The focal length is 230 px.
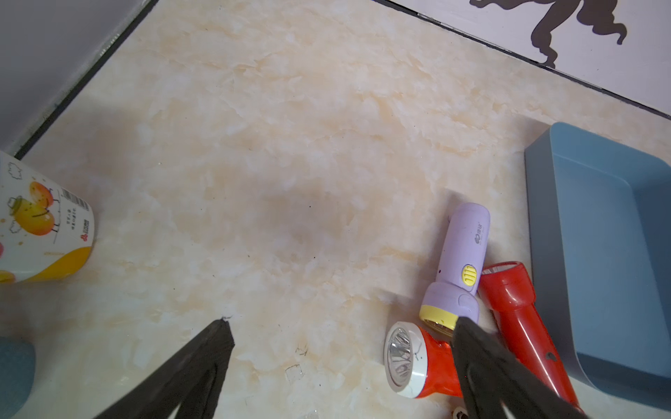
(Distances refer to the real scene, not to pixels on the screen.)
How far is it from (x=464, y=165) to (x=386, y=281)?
170mm

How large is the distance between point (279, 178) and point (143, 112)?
15.6cm

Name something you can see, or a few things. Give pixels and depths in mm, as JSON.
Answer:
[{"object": "labelled red flashlight", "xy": [432, 365], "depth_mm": 168}]

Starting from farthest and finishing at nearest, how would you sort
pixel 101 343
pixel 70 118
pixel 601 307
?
pixel 601 307, pixel 70 118, pixel 101 343

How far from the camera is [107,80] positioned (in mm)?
250

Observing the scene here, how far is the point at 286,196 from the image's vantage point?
240 mm

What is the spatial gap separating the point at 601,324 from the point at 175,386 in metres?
0.375

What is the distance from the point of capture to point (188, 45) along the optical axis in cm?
28.2

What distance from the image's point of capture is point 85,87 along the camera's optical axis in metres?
0.244

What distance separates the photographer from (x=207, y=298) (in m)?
0.199

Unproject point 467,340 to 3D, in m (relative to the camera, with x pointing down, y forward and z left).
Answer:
(0.048, 0.086, -0.048)

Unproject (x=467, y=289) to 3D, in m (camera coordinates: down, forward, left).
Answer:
(0.070, 0.200, -0.111)

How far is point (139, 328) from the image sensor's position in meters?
0.185

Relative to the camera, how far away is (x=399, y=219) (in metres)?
0.252

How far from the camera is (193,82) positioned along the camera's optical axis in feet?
0.874

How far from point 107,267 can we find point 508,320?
13.69 inches

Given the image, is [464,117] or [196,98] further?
[464,117]

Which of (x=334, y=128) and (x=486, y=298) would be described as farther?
(x=334, y=128)
